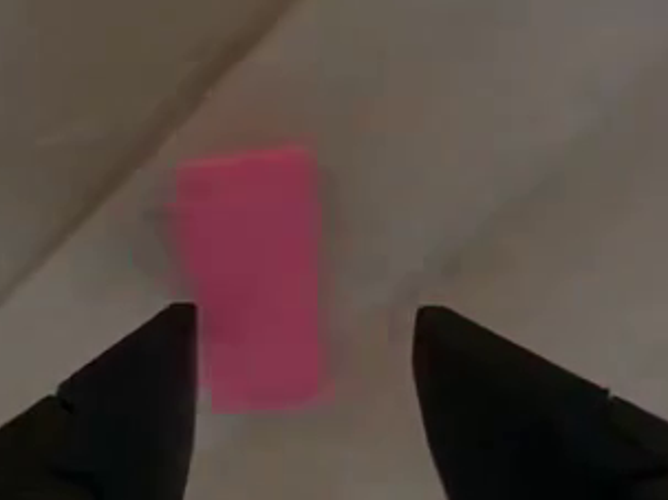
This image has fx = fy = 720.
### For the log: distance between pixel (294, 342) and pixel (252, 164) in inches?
1.3

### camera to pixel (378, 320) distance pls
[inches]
5.4

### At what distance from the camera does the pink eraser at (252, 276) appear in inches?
4.5

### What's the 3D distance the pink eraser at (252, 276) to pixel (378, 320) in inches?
1.2

